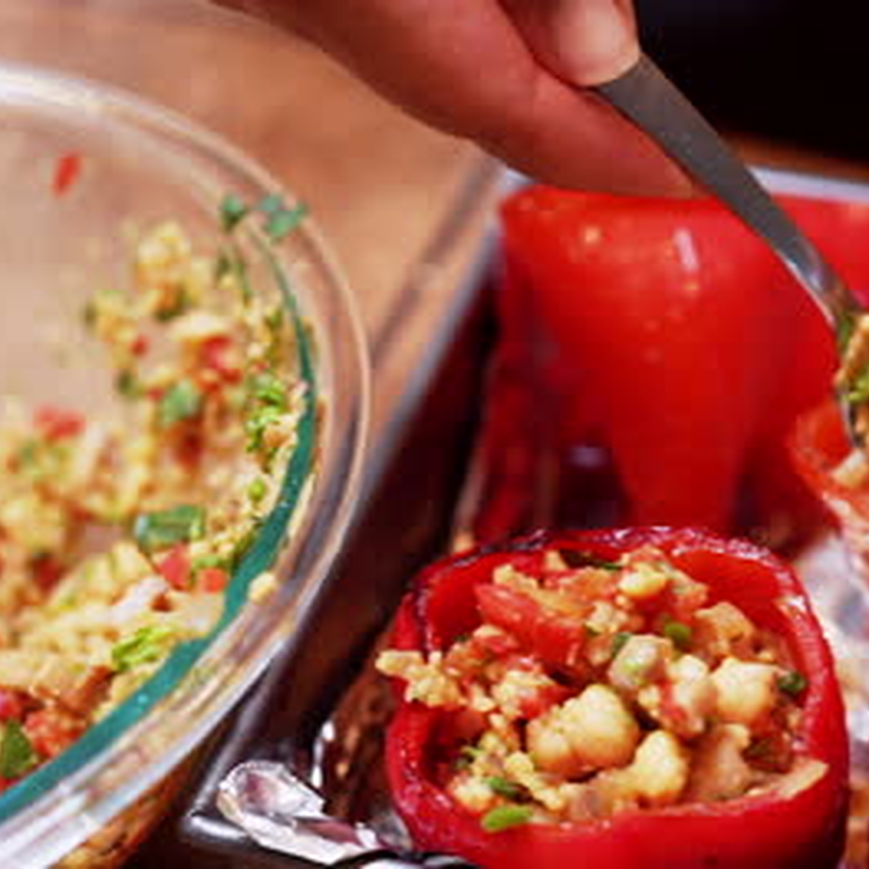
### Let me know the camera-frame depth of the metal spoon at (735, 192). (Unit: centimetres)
About 47.6 cm.

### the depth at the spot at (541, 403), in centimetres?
Somewhere near 54.7 cm.

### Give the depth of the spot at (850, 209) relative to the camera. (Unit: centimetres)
Maybe 55.0 cm.

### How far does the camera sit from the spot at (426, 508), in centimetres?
It's roughly 53.0 cm from the lens.

